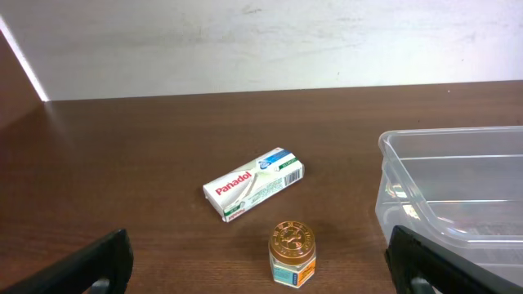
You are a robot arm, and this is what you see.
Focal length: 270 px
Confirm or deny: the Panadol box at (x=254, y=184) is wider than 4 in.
no

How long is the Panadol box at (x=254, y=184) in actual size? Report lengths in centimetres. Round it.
12 cm

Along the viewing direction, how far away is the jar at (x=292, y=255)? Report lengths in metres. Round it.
0.22 m

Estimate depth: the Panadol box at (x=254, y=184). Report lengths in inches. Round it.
13 in

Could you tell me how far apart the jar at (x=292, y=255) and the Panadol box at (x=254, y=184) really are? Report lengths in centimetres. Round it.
12 cm

